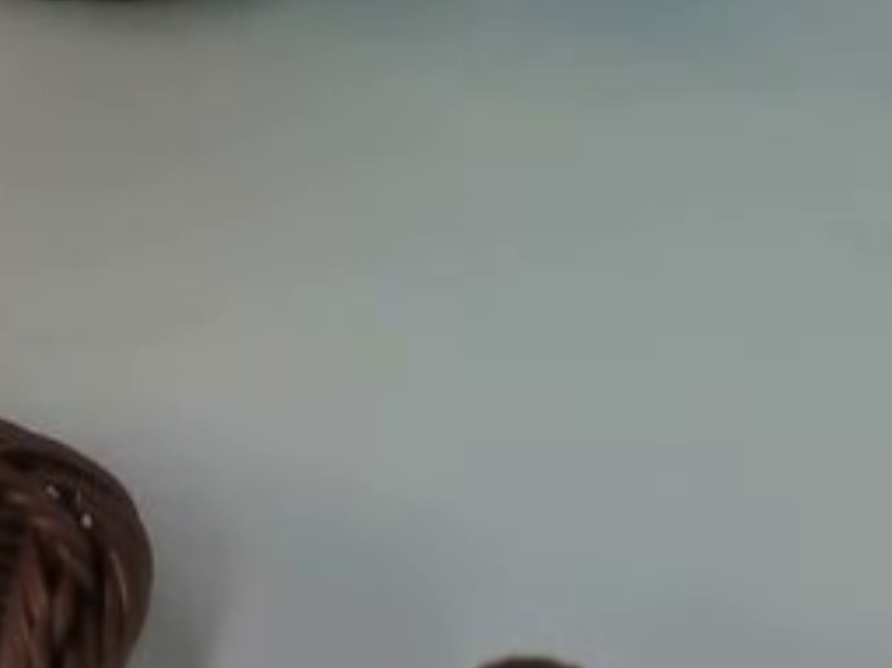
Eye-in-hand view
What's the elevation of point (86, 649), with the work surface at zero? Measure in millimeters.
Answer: 66
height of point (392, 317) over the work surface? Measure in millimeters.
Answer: 0
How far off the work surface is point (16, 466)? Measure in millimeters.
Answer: 64
